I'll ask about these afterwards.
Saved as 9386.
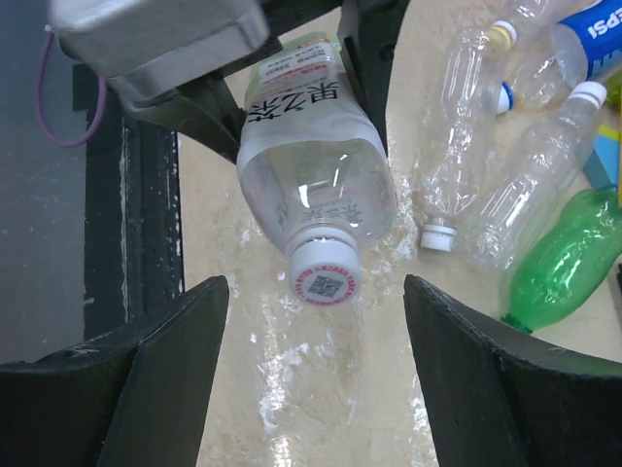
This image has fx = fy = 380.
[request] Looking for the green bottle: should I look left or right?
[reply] right
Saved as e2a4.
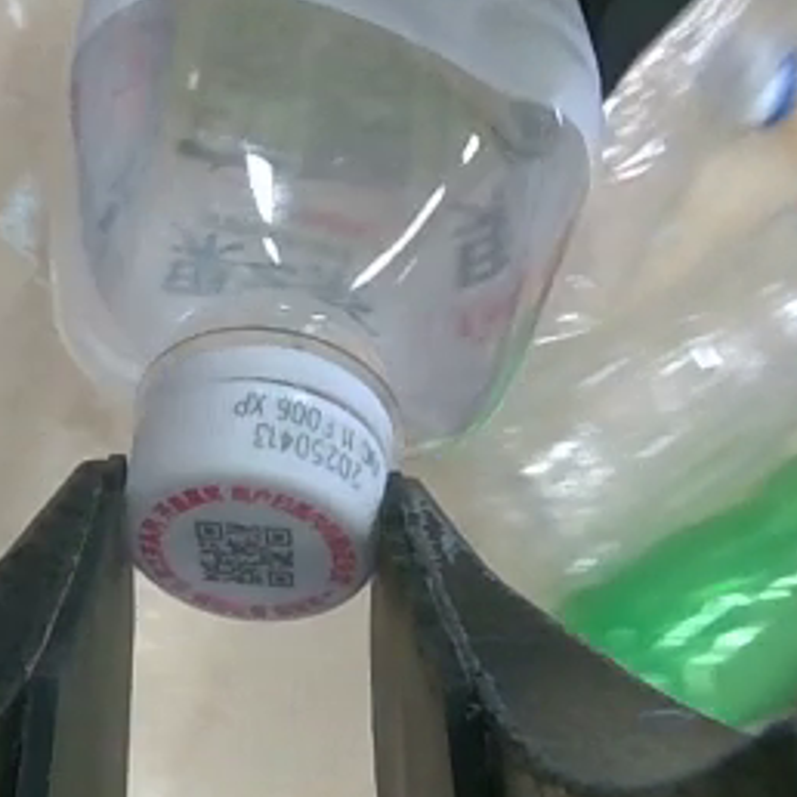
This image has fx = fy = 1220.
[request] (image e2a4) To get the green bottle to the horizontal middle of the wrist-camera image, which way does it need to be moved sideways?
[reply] left
